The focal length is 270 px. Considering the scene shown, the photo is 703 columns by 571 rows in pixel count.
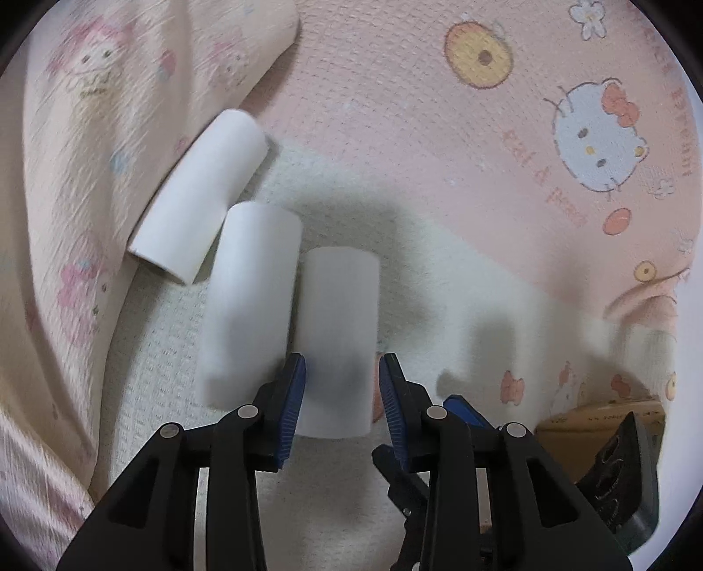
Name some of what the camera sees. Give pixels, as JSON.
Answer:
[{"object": "brown cardboard box", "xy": [593, 422]}, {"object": "folded pink patterned quilt", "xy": [88, 132]}]

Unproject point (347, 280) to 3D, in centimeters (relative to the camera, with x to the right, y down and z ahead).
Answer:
(0.0, -0.5, 13.4)

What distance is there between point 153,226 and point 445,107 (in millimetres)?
238

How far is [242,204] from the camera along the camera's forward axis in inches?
4.79

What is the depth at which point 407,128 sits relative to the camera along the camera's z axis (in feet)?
0.661

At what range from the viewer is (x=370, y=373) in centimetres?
13.1

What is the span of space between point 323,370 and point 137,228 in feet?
0.360

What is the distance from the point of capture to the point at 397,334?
0.189m

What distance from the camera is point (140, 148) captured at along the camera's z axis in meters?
0.076

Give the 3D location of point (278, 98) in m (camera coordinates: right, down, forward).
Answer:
(-0.057, -0.158, 0.176)

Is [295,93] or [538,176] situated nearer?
[295,93]

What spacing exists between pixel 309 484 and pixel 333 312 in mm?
111

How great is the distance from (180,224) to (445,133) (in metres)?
0.227

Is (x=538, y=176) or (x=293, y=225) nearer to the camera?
(x=293, y=225)

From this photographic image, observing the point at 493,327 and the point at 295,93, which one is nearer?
the point at 295,93

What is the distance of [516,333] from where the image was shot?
265 millimetres

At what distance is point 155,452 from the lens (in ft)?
0.171

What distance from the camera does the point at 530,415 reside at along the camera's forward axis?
0.257m
